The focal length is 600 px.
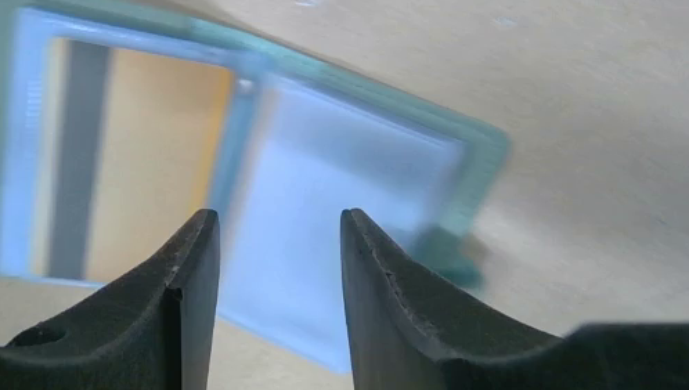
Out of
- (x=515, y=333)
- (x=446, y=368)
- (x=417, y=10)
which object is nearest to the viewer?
(x=446, y=368)

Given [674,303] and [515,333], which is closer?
[515,333]

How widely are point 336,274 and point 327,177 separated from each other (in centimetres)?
3.6

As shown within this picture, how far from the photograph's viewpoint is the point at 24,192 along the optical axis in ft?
0.58

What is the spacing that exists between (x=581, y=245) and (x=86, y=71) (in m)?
0.15

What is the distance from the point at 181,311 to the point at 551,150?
12.3 cm

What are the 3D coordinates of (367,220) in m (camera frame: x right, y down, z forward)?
(0.005, 0.005, 0.134)

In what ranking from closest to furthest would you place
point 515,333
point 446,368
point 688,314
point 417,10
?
point 446,368, point 515,333, point 417,10, point 688,314

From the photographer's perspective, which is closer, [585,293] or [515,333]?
[515,333]

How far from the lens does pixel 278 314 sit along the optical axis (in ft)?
0.73

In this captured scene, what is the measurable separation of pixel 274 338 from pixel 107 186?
8.6cm

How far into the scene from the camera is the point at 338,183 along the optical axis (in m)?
0.19

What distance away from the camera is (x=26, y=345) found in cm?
6.4

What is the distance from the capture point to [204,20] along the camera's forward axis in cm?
18.1

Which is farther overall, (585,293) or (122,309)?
(585,293)

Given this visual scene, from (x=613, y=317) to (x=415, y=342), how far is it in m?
0.14

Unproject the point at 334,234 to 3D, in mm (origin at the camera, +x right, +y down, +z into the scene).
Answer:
(-4, 13, 202)

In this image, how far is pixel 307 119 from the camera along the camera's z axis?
187 mm

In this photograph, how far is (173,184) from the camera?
195mm

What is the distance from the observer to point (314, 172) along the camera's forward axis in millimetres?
194

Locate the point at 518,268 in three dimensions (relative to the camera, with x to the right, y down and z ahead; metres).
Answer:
(0.053, 0.023, 0.193)

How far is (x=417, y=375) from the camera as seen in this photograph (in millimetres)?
65

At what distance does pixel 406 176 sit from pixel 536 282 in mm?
52
